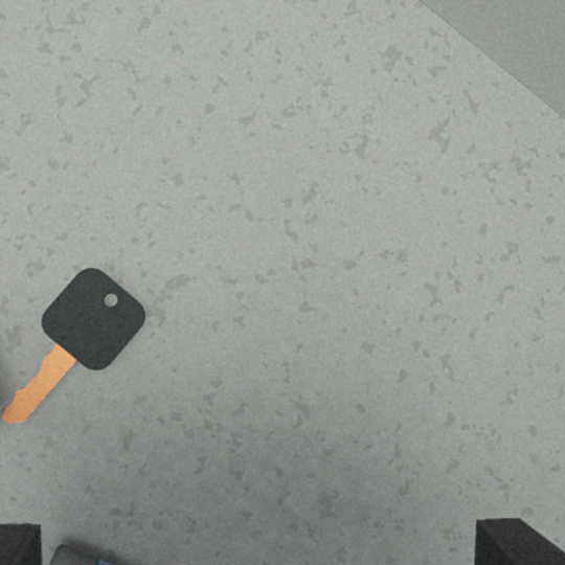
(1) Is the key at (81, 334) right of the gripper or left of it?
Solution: Looks like left.
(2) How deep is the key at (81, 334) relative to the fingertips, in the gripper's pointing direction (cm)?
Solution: 6.6 centimetres ahead.
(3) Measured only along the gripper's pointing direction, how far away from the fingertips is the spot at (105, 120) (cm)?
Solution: Around 8.2 centimetres to go.
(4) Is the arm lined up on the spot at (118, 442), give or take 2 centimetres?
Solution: No.
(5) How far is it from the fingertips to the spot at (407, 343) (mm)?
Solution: Something like 100 millimetres.
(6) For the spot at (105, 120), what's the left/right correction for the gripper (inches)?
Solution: 1.6 inches to the left.
